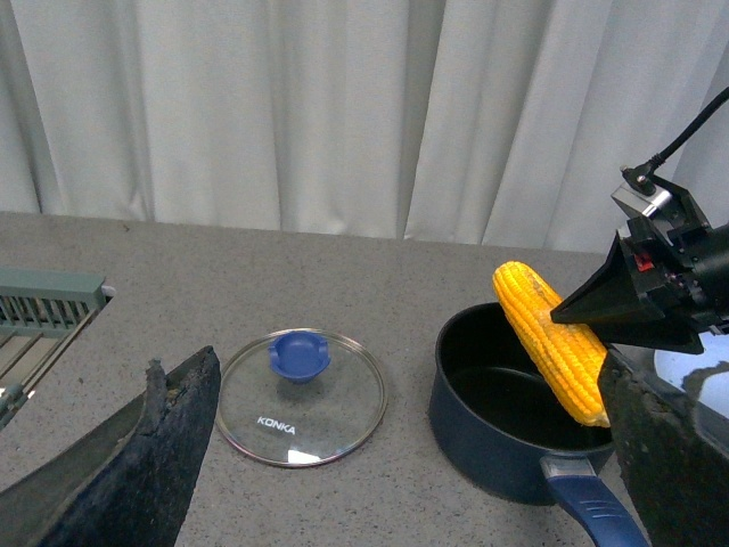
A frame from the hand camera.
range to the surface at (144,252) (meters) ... 0.645
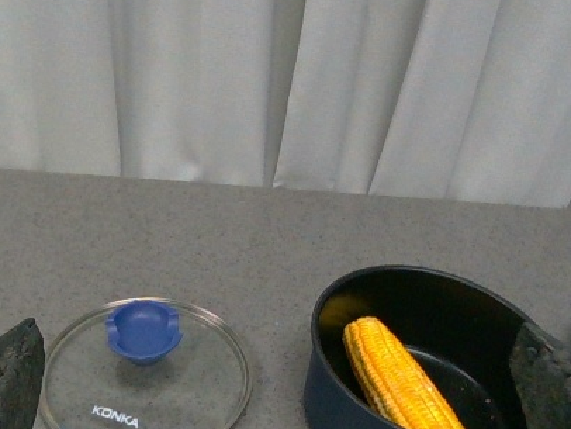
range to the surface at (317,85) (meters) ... 0.649
